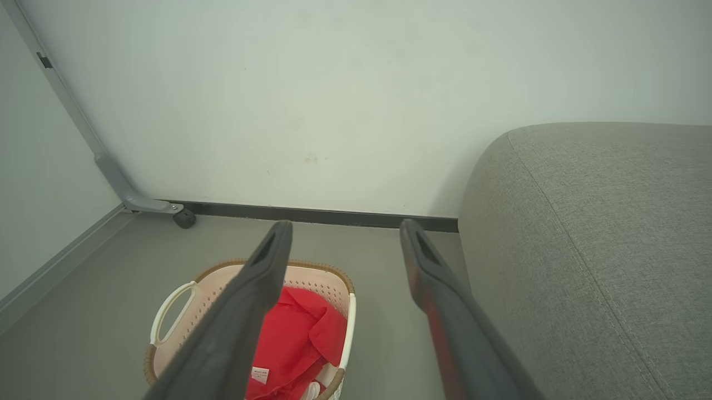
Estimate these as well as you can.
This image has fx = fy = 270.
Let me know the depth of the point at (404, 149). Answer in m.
0.606 m
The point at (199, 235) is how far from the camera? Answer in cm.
78.6 cm
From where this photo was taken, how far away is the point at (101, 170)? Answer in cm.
74.4 cm
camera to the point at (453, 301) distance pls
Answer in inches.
2.9 in
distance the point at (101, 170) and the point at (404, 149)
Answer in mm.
854 mm
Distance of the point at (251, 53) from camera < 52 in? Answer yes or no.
yes
